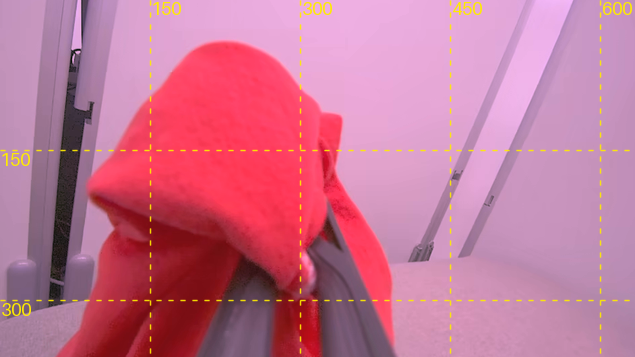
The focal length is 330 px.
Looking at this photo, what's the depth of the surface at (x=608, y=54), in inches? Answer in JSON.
{"result_in": 35.9}
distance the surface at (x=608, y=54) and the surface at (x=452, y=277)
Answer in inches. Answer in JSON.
{"result_in": 31.4}
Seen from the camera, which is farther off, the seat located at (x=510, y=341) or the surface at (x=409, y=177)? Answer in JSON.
{"result": "surface at (x=409, y=177)"}
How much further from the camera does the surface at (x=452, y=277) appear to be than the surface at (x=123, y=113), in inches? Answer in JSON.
{"result_in": 6.3}
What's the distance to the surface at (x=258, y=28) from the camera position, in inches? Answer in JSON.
{"result_in": 22.5}
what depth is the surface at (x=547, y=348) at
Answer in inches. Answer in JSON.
{"result_in": 19.1}
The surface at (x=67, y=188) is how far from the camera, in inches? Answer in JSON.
{"result_in": 19.1}
